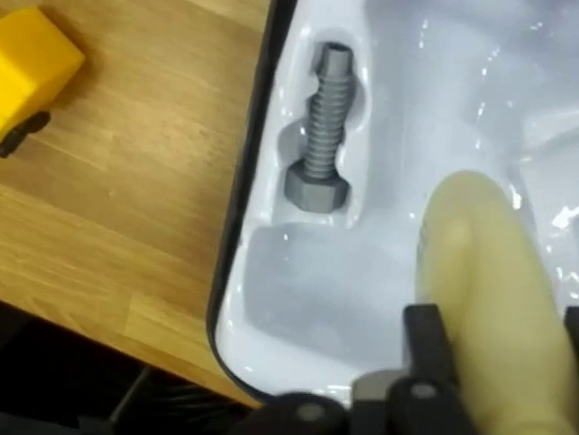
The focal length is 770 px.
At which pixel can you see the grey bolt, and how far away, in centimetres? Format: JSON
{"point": [325, 129], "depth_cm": 22.7}
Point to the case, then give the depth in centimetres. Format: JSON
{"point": [316, 303], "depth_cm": 25.6}
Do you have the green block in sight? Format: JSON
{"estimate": false}
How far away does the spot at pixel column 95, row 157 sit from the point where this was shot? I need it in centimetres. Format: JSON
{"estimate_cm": 31.4}
